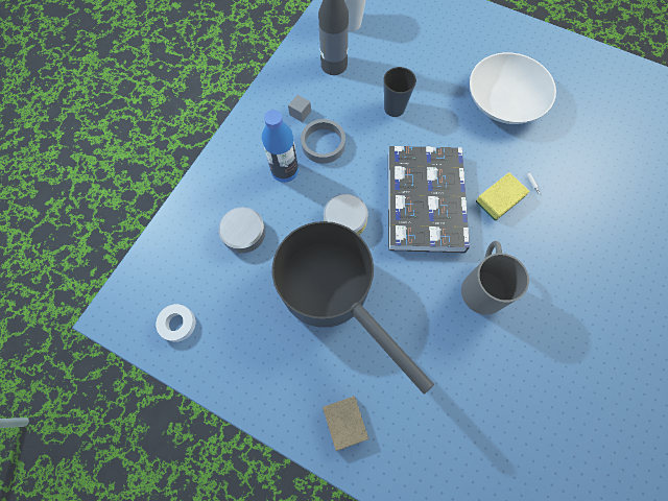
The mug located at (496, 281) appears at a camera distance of 810 mm.
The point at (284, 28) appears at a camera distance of 2084 mm.
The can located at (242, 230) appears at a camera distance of 816 mm.
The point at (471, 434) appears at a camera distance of 726 mm.
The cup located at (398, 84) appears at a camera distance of 912 mm.
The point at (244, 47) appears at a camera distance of 2047 mm.
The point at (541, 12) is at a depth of 2105 mm.
